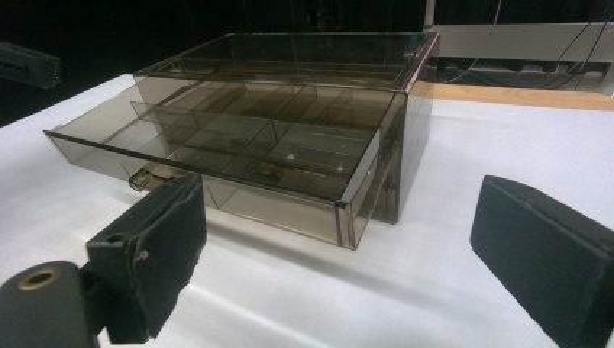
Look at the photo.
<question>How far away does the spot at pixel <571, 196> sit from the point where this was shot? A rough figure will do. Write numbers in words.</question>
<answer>twenty-three centimetres</answer>
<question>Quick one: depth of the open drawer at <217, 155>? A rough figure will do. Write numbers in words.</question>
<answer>twenty-eight centimetres</answer>
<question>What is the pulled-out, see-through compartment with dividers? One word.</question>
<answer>Drawer</answer>
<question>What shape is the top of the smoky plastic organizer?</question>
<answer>Its top is rectangular.</answer>
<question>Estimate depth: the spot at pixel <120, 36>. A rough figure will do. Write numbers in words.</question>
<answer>one hundred twenty-three centimetres</answer>
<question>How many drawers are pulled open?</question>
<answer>Just one</answer>
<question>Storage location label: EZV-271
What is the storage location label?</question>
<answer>The storage location label is EZV-271.</answer>
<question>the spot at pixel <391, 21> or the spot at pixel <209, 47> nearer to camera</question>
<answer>the spot at pixel <209, 47></answer>
